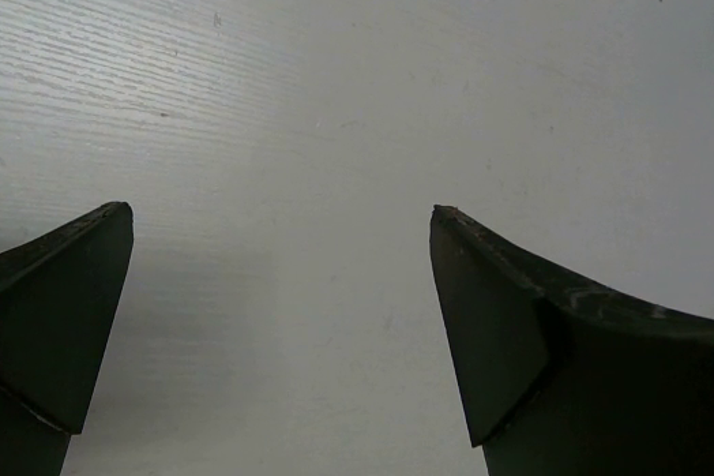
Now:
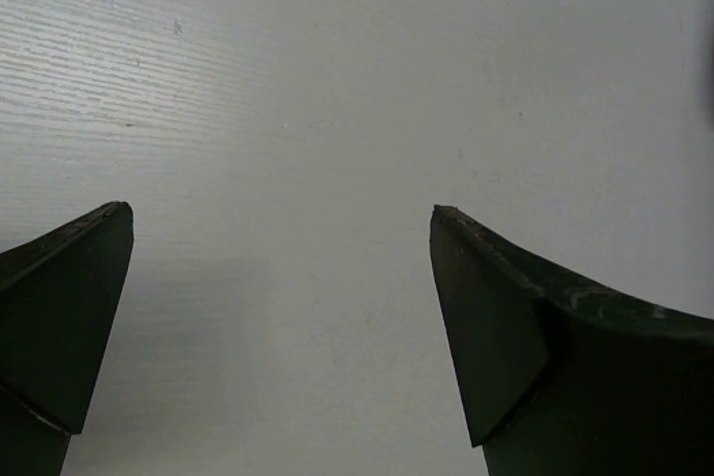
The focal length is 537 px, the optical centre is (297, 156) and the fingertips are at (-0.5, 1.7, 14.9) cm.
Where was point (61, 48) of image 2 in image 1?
[102, 34]
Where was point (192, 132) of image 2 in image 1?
[225, 126]
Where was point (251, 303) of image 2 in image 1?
[269, 300]
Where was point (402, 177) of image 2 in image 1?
[428, 184]
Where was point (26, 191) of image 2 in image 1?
[59, 175]
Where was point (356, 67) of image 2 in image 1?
[390, 70]
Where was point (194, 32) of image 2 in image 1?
[232, 25]
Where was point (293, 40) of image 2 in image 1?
[330, 39]
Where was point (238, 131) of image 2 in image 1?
[270, 127]
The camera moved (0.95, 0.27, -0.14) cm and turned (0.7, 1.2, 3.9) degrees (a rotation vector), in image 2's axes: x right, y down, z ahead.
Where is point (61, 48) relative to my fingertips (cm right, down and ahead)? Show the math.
Same point in image 1: (102, 34)
Lens distortion: small
Corrected for the turn = (102, 34) rotated by (-0.7, -1.2, -3.9) degrees = (82, 54)
Parallax in x = 82 - 61 = 21 px
Pixels from centre = 82 - 297 = -215 px
Depth = (focal length · move right - pixels from centre · move ahead) / parallax = (537 · 0.95 - (-215) · (-0.14)) / 21 = (510.15 - 30.1) / 21 = 480.05 / 21 = 22.9 cm
Right of the camera = (x - centre x) · depth / focal length = (61 - 297) · 22.9 / 537 = -10.1 cm
Down from the camera = (y - centre y) · depth / focal length = (48 - 156) · 22.9 / 537 = -4.6 cm
Offset = (right, down, depth) - fingertips = (-10.1, -4.6, 22.9) - (-0.5, 1.7, 14.9) = (-9.6, -6.3, 8.0) cm
Is that point where the fingertips would close? no
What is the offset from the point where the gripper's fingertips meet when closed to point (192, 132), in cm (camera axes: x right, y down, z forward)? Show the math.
Same point in image 1: (225, 126)
Lens distortion: small
Corrected for the turn = (225, 126) rotated by (-0.7, -1.2, -3.9) degrees = (212, 138)
Parallax in x = 212 - 192 = 20 px
Pixels from centre = 212 - 297 = -85 px
Depth = (focal length · move right - pixels from centre · move ahead) / parallax = (537 · 0.95 - (-85) · (-0.14)) / 20 = (510.15 - 11.9) / 20 = 498.25 / 20 = 24.9 cm
Right of the camera = (x - centre x) · depth / focal length = (192 - 297) · 24.9 / 537 = -4.9 cm
Down from the camera = (y - centre y) · depth / focal length = (132 - 156) · 24.9 / 537 = -1.1 cm
Offset = (right, down, depth) - fingertips = (-4.9, -1.1, 24.9) - (-0.5, 1.7, 14.9) = (-4.4, -2.8, 10.0) cm
Is that point where the fingertips would close? no
